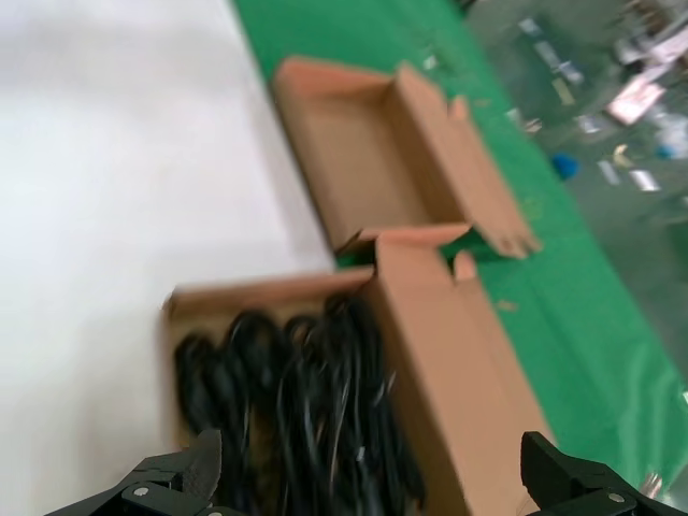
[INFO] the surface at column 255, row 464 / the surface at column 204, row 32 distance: 18.9 inches
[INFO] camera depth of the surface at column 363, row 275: 15.1 inches
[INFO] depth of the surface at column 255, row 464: 11.9 inches
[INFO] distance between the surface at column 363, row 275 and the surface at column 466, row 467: 7.8 inches
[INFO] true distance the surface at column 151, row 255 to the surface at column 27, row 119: 5.9 inches
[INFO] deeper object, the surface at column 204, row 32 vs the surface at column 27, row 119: the surface at column 204, row 32
